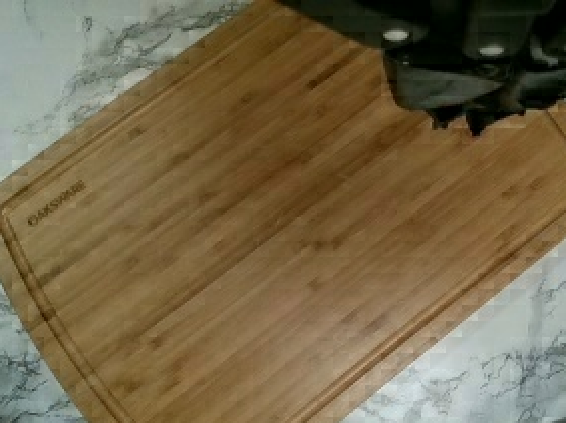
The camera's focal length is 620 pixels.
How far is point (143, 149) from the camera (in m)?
0.472
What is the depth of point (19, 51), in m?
0.499
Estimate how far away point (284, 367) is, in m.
0.447
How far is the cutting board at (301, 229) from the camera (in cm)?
47.6
